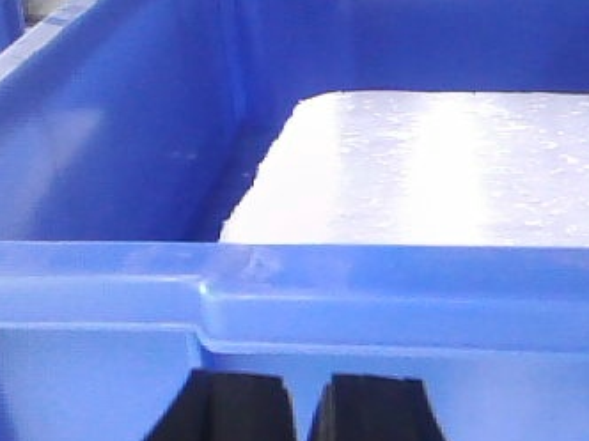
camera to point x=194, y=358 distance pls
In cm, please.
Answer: approximately 20.1 cm
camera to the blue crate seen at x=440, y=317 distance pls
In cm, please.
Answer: approximately 17.4 cm
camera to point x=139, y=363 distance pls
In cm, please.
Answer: approximately 21.2 cm
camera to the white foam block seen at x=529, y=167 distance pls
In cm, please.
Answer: approximately 42.6 cm
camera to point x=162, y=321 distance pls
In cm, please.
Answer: approximately 18.8 cm
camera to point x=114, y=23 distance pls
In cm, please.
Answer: approximately 40.5 cm
